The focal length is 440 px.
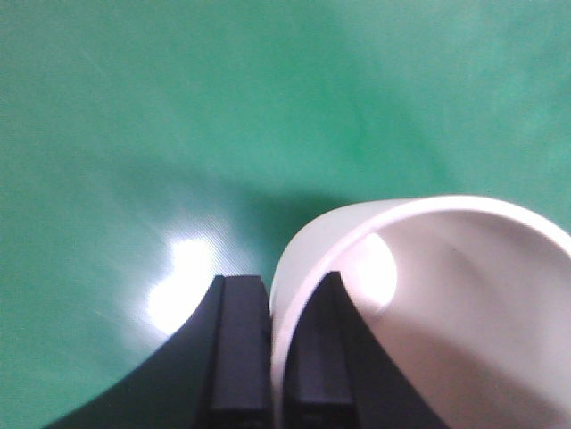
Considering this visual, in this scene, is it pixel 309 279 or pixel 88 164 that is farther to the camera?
pixel 88 164

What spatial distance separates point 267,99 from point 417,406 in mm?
191

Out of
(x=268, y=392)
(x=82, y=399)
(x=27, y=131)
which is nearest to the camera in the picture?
(x=268, y=392)

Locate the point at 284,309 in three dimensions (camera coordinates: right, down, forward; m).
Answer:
(0.002, 0.023, 0.088)

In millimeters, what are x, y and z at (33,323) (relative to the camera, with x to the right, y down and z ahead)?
(-120, 64, 219)

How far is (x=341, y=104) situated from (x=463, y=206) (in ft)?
0.503

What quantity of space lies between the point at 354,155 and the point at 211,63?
92 mm

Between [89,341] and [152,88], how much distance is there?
0.438ft

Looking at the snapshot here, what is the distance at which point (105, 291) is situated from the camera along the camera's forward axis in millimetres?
222

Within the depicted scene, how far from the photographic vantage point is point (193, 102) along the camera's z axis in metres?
0.237

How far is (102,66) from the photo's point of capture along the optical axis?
24.0 centimetres

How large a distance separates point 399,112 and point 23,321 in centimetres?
21.9

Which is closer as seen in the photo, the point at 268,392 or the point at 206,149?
the point at 268,392

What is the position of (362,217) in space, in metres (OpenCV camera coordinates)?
(0.019, 0.005, 0.098)

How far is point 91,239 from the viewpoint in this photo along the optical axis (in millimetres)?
226

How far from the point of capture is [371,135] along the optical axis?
9.17 inches

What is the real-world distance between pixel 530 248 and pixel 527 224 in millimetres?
14

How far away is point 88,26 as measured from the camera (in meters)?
0.243

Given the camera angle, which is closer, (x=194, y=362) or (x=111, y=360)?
(x=194, y=362)

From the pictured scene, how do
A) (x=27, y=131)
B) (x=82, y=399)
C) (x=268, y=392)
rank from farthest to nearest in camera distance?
(x=27, y=131)
(x=82, y=399)
(x=268, y=392)

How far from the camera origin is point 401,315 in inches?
7.00

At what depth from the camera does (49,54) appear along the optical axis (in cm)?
24.1

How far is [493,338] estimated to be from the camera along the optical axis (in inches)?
5.31
